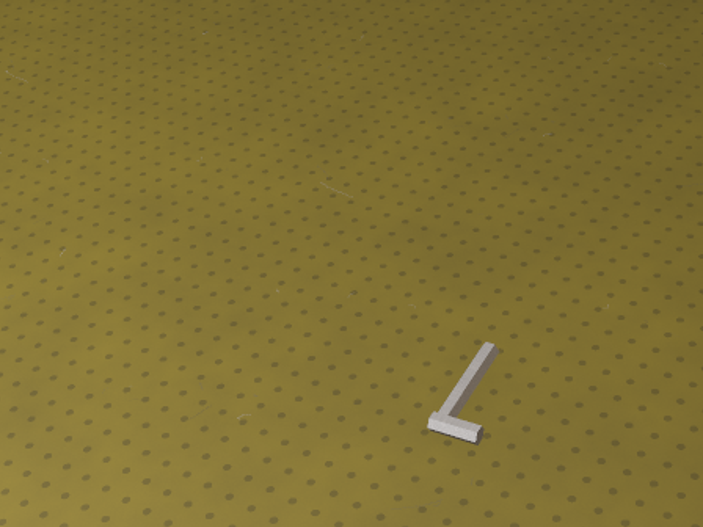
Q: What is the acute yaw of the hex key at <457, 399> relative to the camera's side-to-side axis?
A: 61 degrees.
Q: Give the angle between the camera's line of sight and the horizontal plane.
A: 38 degrees.
